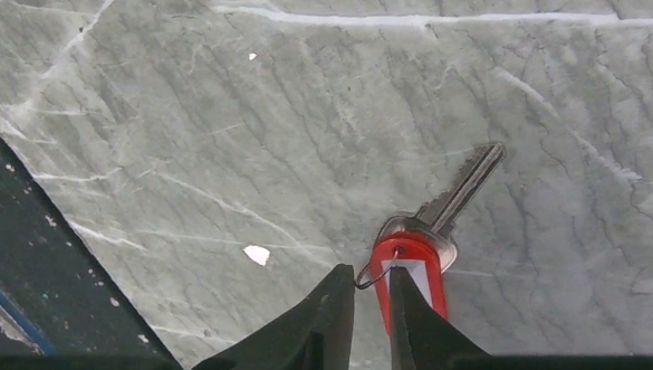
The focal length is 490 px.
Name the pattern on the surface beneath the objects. Marble-like veins, white and dark
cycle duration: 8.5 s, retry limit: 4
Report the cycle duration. The cycle duration is 8.5 s.
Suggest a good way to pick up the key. Grip the tag gently and lift
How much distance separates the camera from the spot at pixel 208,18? 13.8 cm.
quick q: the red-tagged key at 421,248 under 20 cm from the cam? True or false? True.
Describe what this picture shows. A gripper is positioned over a key with a red tag lying on a grey, veined stone-like surface, with a dark strip at the left edge.
